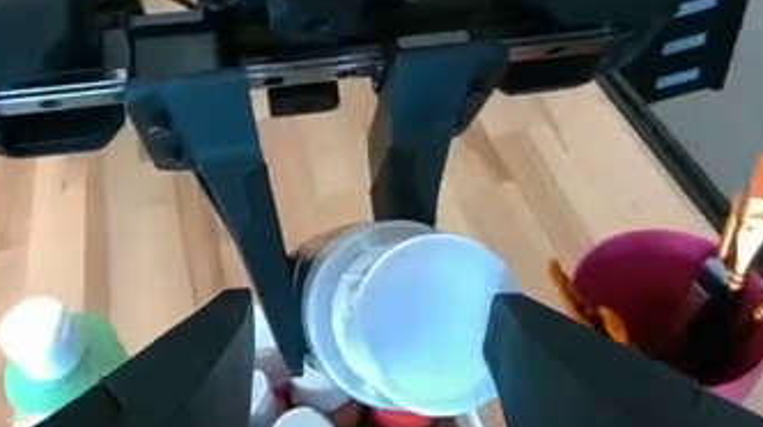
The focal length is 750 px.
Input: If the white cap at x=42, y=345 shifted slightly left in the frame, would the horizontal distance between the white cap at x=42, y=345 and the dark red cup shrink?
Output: no
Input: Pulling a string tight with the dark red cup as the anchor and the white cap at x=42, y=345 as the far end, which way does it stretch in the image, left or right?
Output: left
